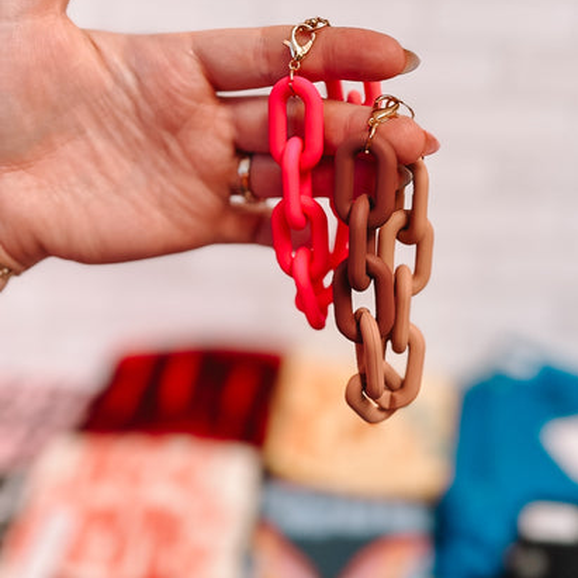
In camera coordinates, the pink chain link near (297,184) has a depth of 41.1 centimetres.
